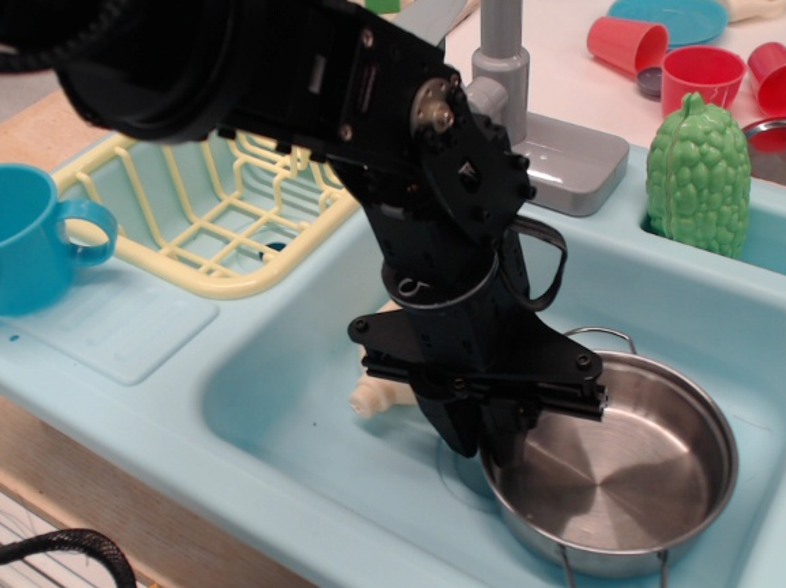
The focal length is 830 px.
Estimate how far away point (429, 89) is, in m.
0.215
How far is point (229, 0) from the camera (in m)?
0.156
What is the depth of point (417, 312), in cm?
27.2
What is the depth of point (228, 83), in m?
0.154
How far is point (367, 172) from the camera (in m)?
0.266
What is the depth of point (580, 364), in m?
0.293
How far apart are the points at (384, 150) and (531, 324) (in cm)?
12.2
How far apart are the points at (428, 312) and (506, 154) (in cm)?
5.6
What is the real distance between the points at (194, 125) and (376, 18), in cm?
5.7
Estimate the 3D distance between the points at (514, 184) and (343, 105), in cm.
8.5
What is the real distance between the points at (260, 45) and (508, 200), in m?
0.110
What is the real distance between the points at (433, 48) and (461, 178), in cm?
3.8
